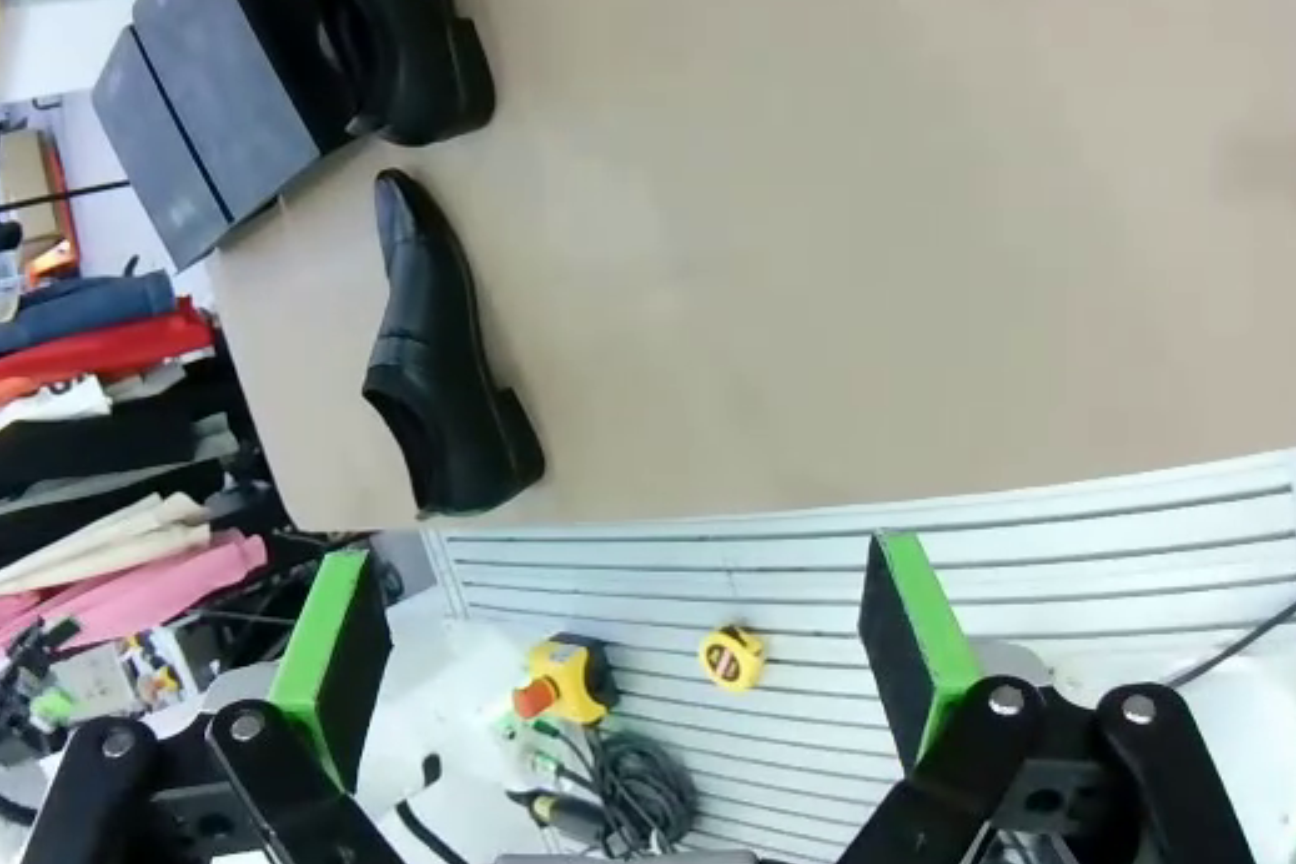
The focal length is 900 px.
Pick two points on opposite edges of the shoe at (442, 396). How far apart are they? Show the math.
Real span ≈ 23.1 cm
Endpoints: (379, 239), (488, 510)
Span in pixels = √((488 - 379)² + (510 - 239)²) = 292 px
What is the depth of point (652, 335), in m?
0.566
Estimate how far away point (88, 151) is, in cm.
521.6
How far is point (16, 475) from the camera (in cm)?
157.7
